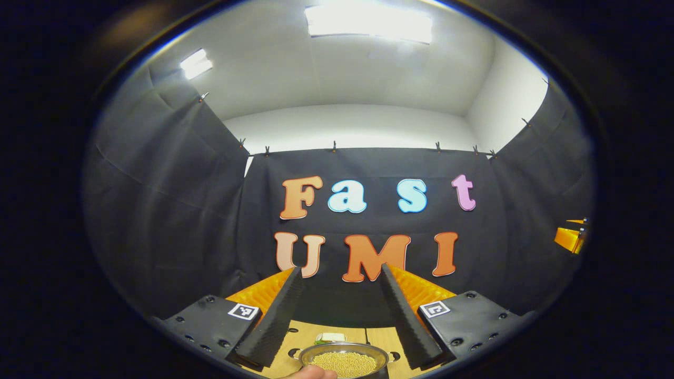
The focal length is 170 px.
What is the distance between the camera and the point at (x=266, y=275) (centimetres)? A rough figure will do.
96
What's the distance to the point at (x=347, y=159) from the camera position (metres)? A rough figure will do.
1.24
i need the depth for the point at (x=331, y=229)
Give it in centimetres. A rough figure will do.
100
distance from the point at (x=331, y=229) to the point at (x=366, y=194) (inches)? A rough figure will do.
13
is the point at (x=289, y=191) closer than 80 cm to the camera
No
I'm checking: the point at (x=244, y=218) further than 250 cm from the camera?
No
